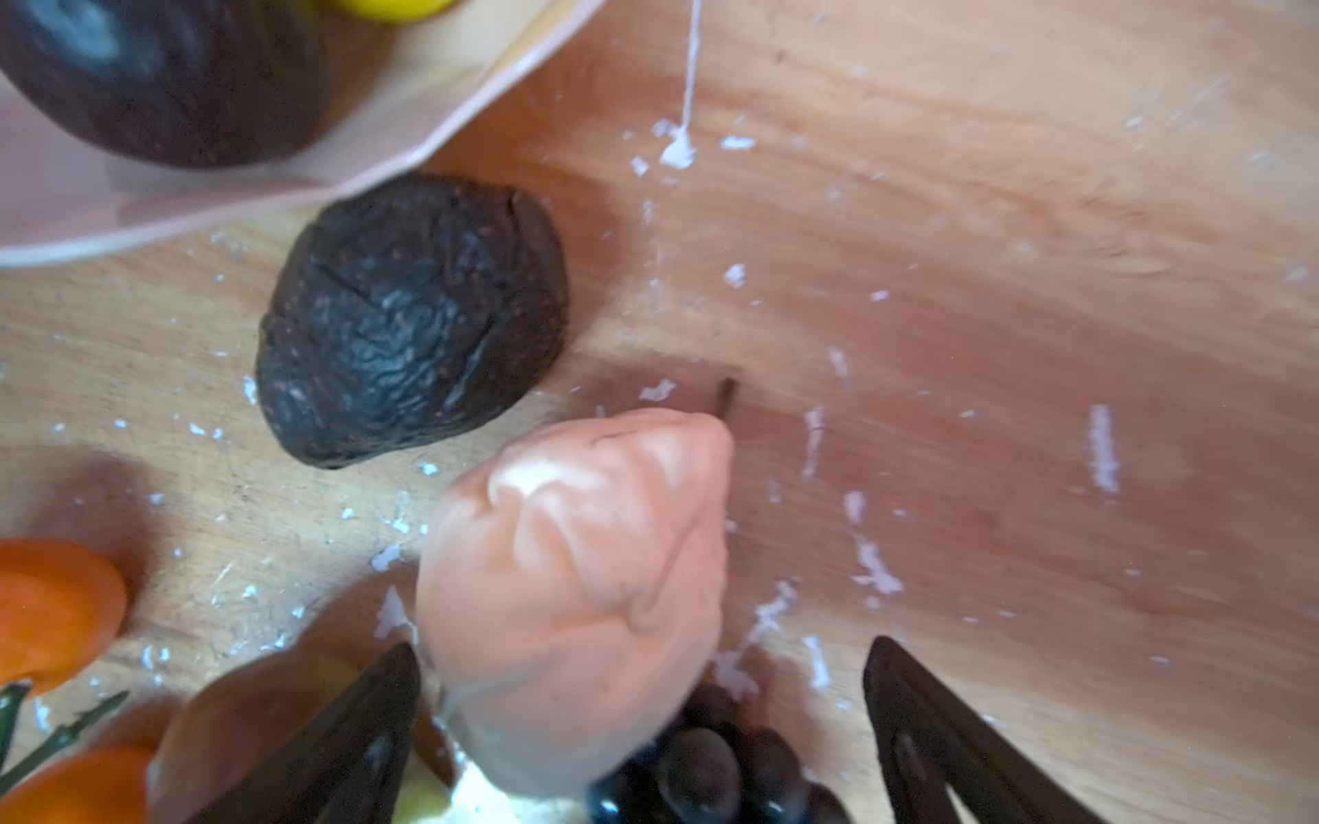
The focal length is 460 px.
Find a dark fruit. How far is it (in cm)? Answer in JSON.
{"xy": [698, 765], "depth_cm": 10.2}
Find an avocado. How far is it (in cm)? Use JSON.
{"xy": [414, 324], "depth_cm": 9.3}
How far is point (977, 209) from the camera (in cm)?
16.5
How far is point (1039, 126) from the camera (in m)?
0.169
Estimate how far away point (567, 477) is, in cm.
10.0
